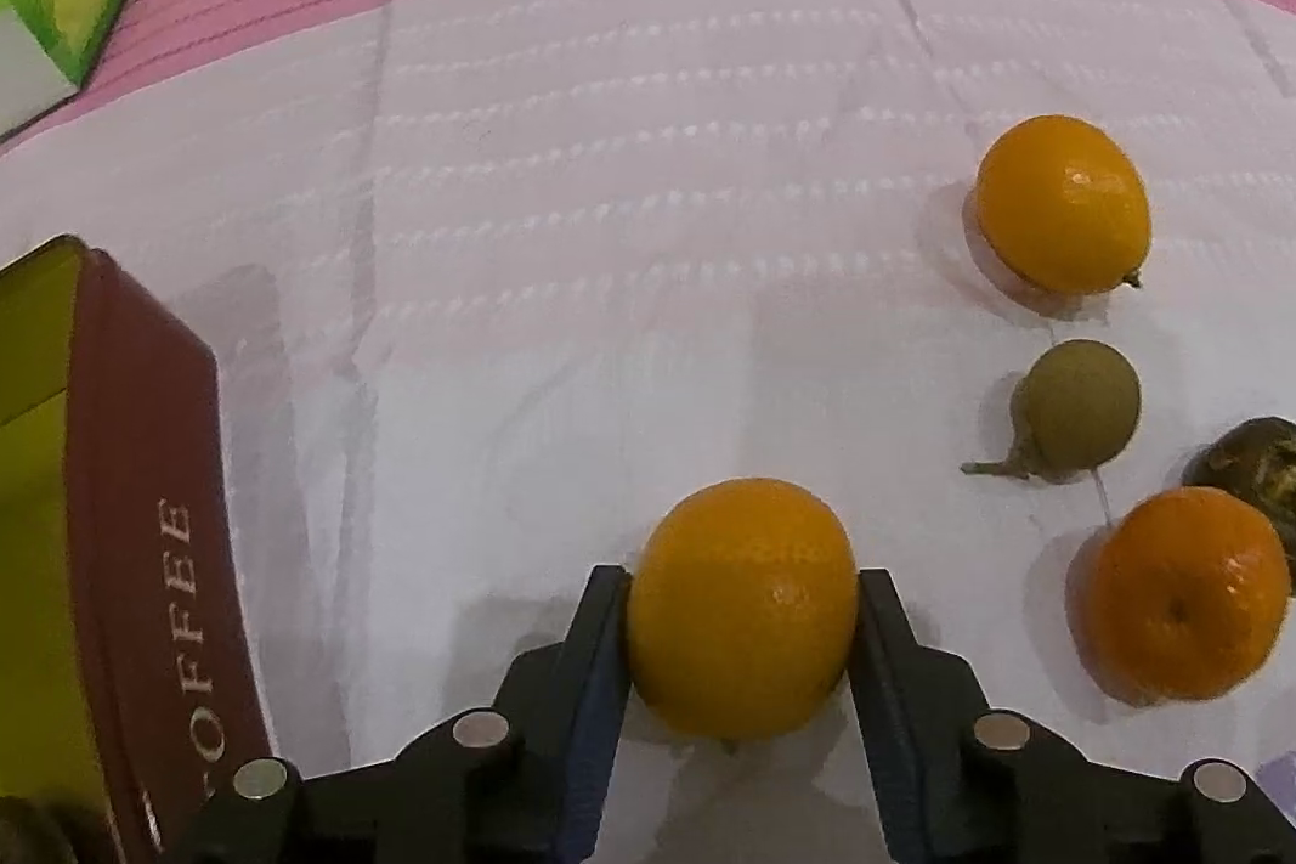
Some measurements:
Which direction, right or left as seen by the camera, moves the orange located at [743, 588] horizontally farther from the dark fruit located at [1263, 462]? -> left
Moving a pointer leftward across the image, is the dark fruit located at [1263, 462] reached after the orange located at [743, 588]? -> no
